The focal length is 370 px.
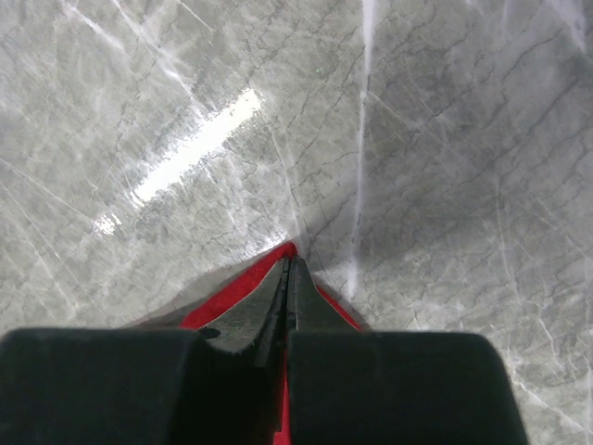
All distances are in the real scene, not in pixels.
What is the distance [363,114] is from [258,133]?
0.036 meters

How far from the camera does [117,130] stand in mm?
135

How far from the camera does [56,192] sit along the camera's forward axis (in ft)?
0.503

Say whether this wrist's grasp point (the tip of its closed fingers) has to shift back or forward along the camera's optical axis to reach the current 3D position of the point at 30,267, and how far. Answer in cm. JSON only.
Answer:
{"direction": "forward", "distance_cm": 2.8}

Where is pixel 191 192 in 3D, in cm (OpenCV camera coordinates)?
(-4.4, -1.1, 14.3)

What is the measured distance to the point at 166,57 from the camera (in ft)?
0.392

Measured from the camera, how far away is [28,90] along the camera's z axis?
0.133 metres

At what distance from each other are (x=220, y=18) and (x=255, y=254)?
0.285 feet

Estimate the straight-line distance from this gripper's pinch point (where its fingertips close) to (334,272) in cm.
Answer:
1.8

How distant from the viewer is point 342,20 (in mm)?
107

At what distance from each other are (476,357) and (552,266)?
5.02 inches

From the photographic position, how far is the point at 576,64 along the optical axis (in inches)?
4.06

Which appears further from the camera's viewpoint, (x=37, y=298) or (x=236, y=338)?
(x=37, y=298)

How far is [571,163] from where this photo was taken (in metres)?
0.116

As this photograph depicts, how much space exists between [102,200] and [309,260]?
0.296 ft

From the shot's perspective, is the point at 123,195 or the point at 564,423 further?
the point at 564,423

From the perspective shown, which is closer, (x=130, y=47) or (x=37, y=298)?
(x=130, y=47)

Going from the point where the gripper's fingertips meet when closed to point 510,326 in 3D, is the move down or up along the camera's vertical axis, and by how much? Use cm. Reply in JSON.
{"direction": "down", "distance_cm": 2.6}

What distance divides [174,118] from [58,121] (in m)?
0.048

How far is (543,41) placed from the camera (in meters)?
0.102

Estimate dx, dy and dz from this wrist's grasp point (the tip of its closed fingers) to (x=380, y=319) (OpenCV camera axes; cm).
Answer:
(3.8, 2.5, 0.9)

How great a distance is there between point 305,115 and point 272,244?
0.054 m

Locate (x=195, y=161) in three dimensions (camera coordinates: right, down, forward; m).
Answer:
(-0.041, -0.022, 0.136)

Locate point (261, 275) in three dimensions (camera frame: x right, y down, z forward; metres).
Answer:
(-0.018, 0.023, 0.155)

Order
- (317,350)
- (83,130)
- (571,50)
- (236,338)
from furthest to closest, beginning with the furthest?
(83,130) → (571,50) → (236,338) → (317,350)

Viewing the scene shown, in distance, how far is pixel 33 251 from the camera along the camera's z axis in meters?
0.172

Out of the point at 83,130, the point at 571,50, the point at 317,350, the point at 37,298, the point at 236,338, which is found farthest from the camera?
the point at 37,298
